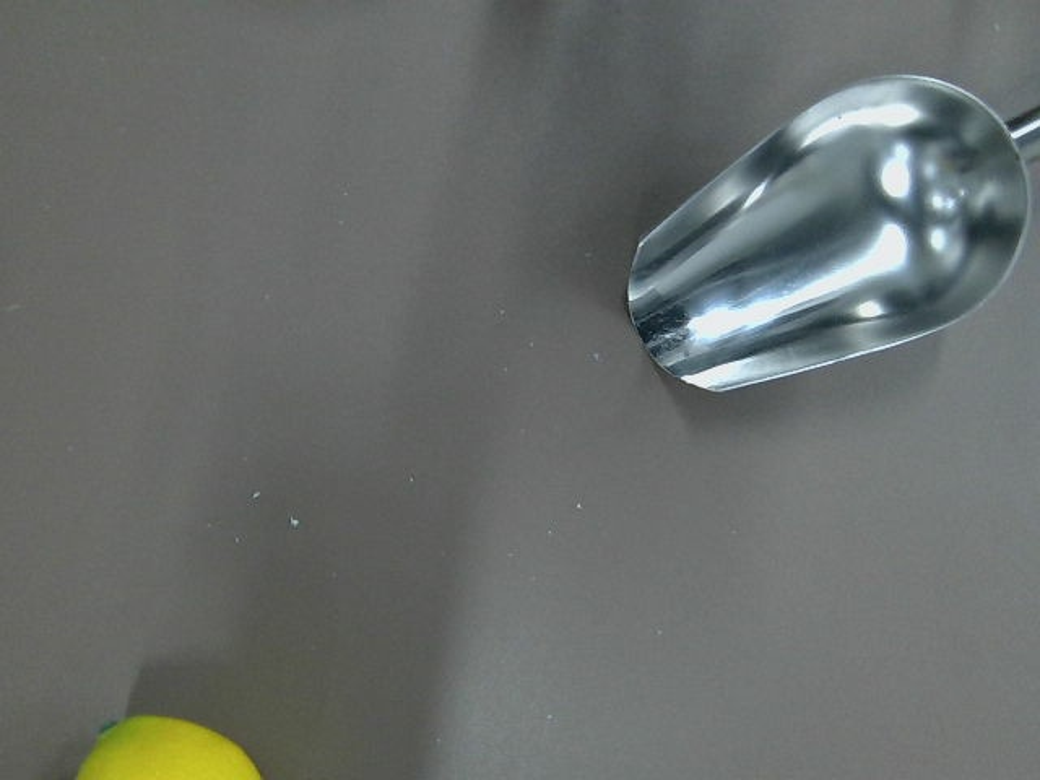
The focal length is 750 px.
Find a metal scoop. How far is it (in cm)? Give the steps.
Location: (868, 223)
Opposite edges: (805, 113), (876, 350)
Size in the image = √((876 - 805)² + (350 - 113)²) = 247 px
Physical size ≈ 9.5 cm
Distance = focal length × physical size / size in the image = 750 × 9.5 / 247 = 28.8 cm
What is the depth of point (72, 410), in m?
0.316
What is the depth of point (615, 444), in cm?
31.6
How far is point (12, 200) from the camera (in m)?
0.318
